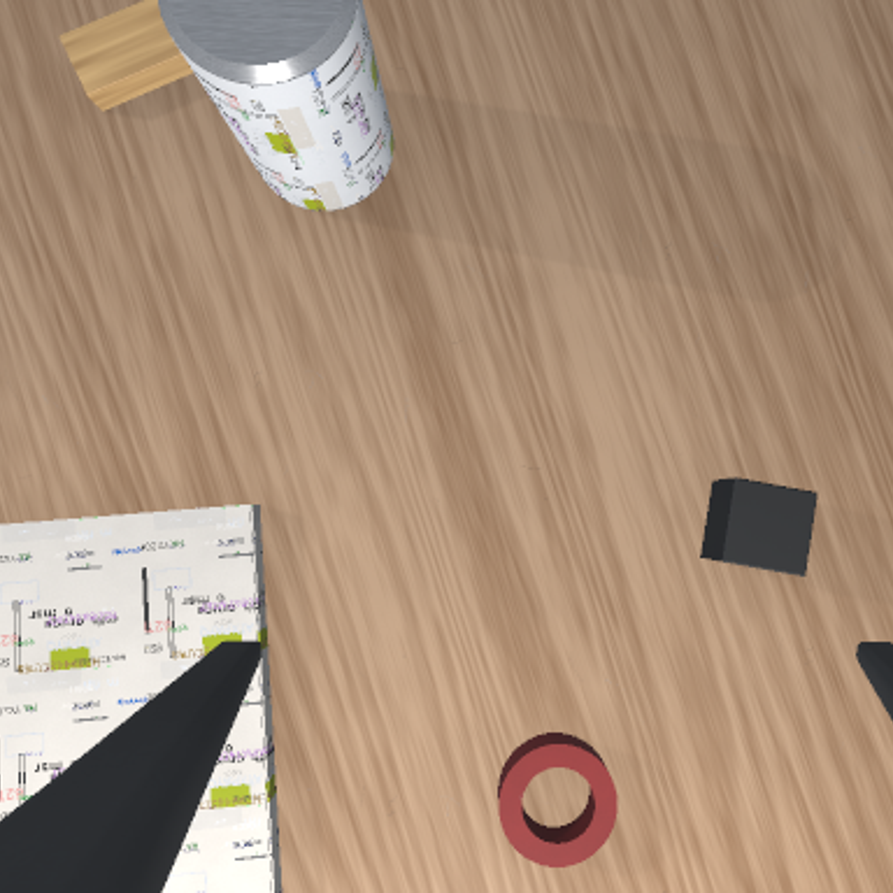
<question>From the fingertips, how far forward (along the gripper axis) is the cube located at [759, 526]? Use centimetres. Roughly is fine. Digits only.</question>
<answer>20</answer>
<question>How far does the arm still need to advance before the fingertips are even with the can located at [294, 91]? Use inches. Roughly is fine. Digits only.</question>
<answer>7</answer>
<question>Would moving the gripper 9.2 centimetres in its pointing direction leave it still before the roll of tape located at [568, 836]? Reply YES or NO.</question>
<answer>YES</answer>
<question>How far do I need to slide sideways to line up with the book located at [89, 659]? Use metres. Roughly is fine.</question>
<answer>0.19 left</answer>
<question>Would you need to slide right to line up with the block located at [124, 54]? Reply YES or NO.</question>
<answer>NO</answer>
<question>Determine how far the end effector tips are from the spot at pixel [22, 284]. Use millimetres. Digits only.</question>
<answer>354</answer>
